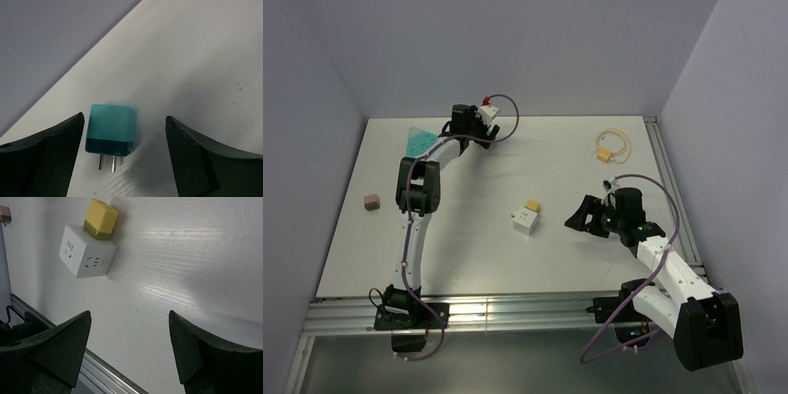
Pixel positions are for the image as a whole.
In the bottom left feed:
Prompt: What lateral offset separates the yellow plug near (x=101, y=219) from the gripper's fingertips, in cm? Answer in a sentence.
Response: I need to move sideways to line up with the yellow plug near (x=101, y=219), and the move is 4.2 cm left.

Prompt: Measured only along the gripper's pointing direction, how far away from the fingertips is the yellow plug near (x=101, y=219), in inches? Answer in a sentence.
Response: The gripper's remaining advance to be level with the yellow plug near (x=101, y=219) is 5.5 in.

